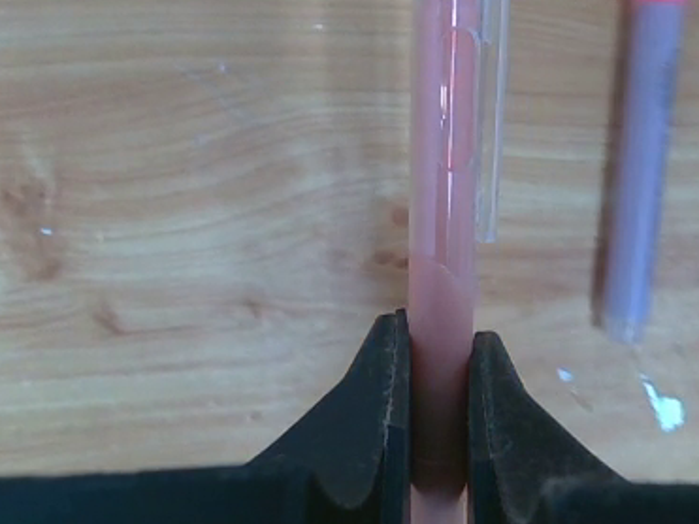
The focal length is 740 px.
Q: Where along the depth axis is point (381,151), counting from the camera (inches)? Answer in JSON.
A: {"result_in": 7.1}
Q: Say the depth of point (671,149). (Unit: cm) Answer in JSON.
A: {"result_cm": 17.3}
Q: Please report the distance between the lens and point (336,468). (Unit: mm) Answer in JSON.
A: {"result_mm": 80}
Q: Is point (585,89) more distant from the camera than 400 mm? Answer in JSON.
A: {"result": false}
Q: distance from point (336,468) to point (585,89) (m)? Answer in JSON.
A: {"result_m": 0.127}
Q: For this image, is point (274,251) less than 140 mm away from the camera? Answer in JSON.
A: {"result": false}
